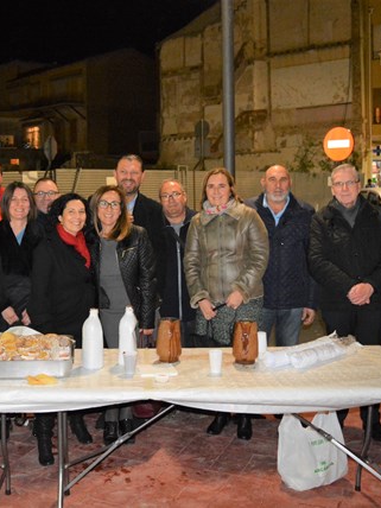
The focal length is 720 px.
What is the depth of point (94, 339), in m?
4.051
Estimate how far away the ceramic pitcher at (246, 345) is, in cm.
408.2
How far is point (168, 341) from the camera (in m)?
4.156
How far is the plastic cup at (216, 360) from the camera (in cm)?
389.5
